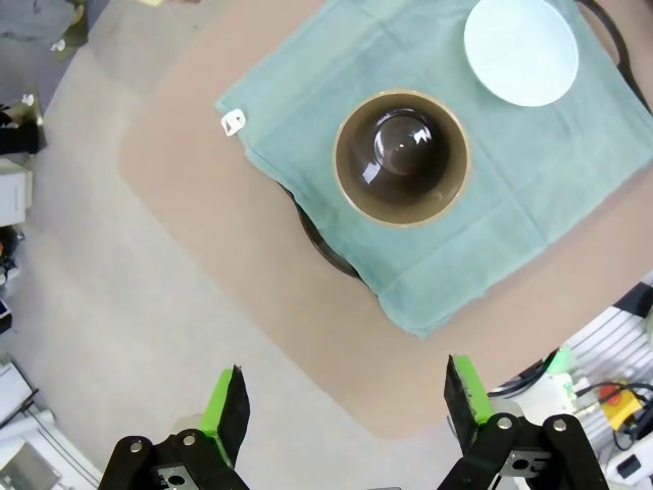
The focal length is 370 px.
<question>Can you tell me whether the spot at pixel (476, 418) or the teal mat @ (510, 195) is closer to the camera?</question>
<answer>The spot at pixel (476, 418)</answer>
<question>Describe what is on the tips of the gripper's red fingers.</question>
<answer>The gripper's fingers are not red; they are black and bright green.</answer>
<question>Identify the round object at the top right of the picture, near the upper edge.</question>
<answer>It is a white round dish, like a shallow bowl or plate.</answer>
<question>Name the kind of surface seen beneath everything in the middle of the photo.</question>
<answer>A plain, light beige-brown surface</answer>
